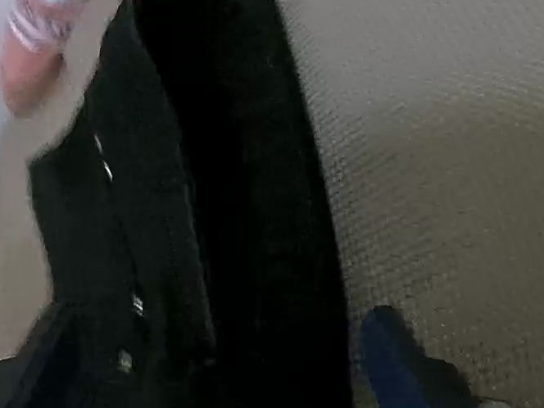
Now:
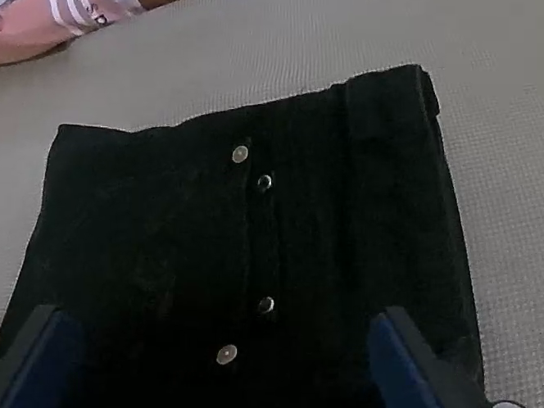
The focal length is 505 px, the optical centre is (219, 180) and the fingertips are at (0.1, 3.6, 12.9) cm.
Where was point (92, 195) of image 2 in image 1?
[64, 210]
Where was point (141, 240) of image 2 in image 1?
[107, 242]
